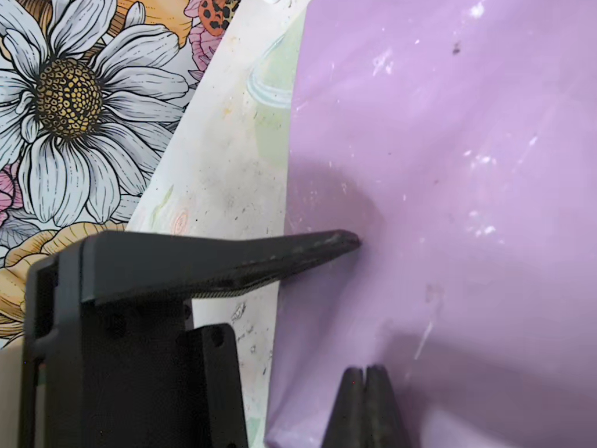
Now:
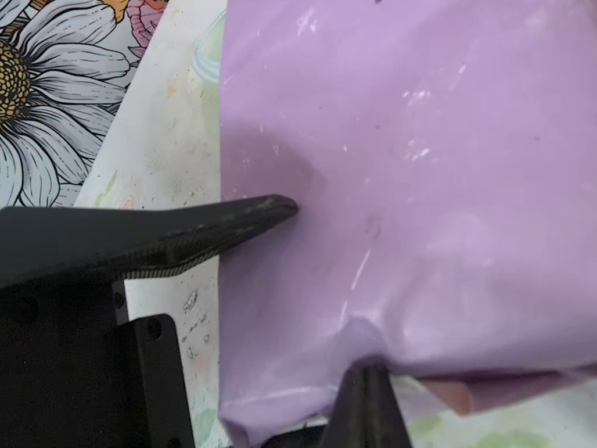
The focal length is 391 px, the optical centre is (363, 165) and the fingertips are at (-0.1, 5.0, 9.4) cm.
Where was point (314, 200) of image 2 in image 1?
[375, 239]
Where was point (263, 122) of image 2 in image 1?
[333, 157]
